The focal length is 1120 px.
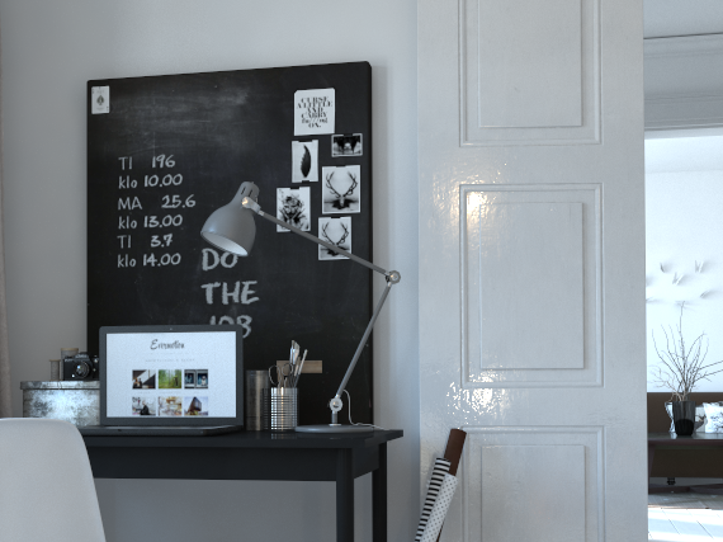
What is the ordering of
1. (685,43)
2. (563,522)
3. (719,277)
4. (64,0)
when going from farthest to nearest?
(719,277) → (685,43) → (64,0) → (563,522)

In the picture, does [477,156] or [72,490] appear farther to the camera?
[477,156]

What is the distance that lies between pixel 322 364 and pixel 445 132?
80cm

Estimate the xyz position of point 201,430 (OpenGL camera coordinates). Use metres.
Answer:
(-0.42, -0.42, -2.91)

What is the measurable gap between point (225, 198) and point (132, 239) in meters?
0.34

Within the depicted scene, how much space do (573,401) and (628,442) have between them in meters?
0.20

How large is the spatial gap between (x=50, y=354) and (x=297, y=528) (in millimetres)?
1028

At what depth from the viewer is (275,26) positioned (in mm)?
3721

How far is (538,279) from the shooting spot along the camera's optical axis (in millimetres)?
3361

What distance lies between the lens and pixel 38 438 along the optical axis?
2.38 m

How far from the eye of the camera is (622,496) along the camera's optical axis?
3288 millimetres

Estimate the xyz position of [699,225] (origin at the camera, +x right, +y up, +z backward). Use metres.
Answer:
(3.02, 0.40, -10.24)

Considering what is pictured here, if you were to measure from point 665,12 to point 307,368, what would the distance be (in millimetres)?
3522

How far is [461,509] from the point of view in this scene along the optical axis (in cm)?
330

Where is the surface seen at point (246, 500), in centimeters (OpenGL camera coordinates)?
(-37, -74, -358)

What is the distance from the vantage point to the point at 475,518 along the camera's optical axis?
3301 mm

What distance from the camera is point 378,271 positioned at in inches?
133

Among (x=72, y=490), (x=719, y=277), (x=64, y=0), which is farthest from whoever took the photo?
(x=719, y=277)

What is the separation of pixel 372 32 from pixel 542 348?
115 centimetres

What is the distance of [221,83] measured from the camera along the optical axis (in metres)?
3.68

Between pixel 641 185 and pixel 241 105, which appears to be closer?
pixel 641 185

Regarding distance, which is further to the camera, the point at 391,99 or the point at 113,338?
the point at 391,99

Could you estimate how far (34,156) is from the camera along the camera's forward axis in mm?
3836
